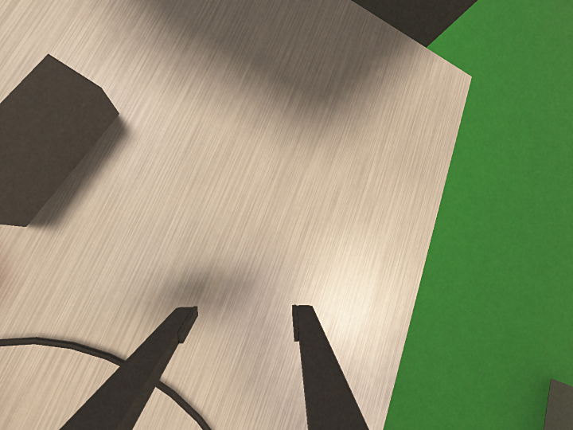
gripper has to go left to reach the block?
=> Yes.
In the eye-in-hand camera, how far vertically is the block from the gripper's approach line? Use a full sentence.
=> To line the gripper up with the block in its own frame, it must move 76 millimeters up.
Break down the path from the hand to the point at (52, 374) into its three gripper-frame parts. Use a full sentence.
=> The move that takes the tool tip to the point at (52, 374), in its own frame, is 123 millimeters left, 63 millimeters down and 38 millimeters forward.
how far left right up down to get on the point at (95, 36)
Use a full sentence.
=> Relative to where the gripper currently aims, the point at (95, 36) lies 114 millimeters left and 149 millimeters up.
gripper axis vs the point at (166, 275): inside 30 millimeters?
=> No.
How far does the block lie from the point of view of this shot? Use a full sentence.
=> The camera depth at the block is 147 millimeters.
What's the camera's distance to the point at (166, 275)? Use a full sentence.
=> The distance between the lens and the point at (166, 275) is 187 millimeters.
